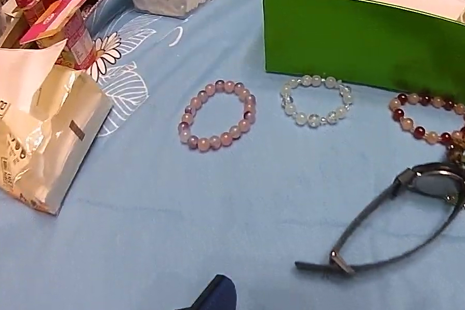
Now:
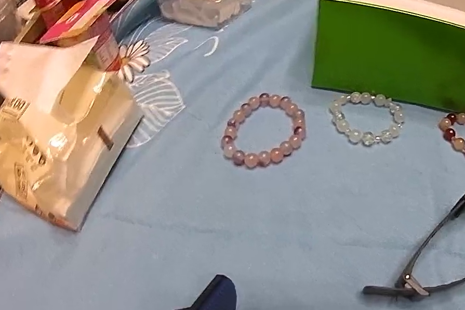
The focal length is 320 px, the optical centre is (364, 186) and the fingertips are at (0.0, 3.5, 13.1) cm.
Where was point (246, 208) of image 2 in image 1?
[197, 190]
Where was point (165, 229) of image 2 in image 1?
[130, 212]
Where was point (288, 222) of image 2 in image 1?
[234, 203]
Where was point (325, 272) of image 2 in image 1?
[264, 249]
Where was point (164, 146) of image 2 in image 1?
[130, 135]
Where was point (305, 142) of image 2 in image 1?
[254, 126]
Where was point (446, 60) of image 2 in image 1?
[402, 43]
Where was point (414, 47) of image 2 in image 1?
[367, 31]
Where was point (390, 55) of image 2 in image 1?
[337, 39]
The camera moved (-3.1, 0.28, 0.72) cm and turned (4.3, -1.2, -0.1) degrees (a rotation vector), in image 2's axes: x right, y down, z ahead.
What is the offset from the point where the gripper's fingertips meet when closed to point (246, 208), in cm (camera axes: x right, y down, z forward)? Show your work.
Match in image 1: (197, 190)
Lens distortion: too large to triangulate
Depth ≈ 16.4 cm
Right of the camera ≈ -6.4 cm
Down from the camera ≈ 1.2 cm
From the fingertips = (right, down, depth) - fingertips = (-6.4, 1.2, 16.4) - (0.0, 3.5, 13.1) = (-6.4, -2.3, 3.3) cm
Between the fingers? no
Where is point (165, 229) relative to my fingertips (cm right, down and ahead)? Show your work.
Match in image 1: (130, 212)
Lens distortion: too large to triangulate
Depth ≈ 14.7 cm
Right of the camera ≈ -10.7 cm
Down from the camera ≈ 2.3 cm
From the fingertips = (right, down, depth) - fingertips = (-10.7, 2.3, 14.7) - (0.0, 3.5, 13.1) = (-10.7, -1.2, 1.6) cm
Between the fingers? no
